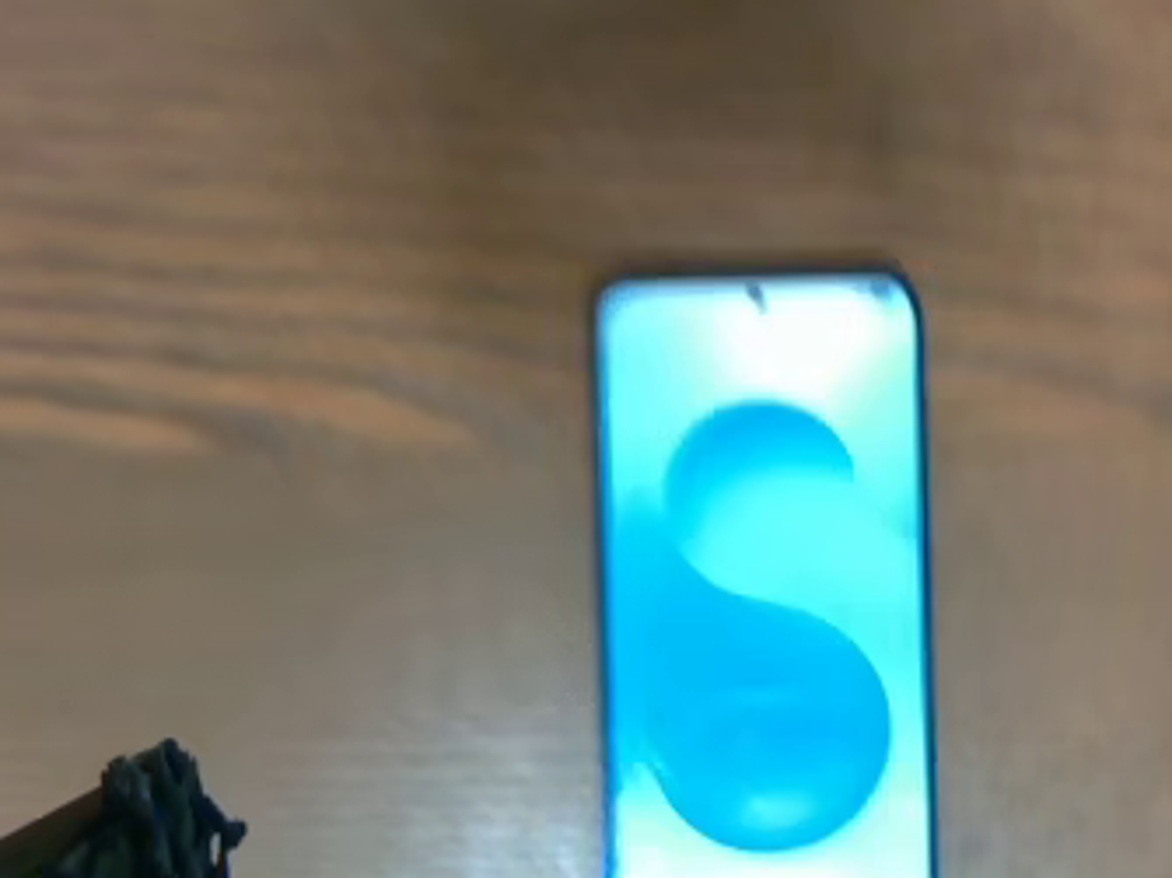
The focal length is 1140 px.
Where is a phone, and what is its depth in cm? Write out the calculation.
Position in the image: (771, 858)
Opposite edges: (603, 631), (928, 623)
Span in pixels = sqrt((928 - 603)^2 + (631 - 623)^2) = 325 px
Physical span ≈ 7.4 cm
Depth = focal length * physical span / span in pixels = 1140 * 7.4 / 325 = 26.0 cm
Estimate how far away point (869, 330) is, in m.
0.26
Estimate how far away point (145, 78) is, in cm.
26.0
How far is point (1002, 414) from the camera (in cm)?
27.1
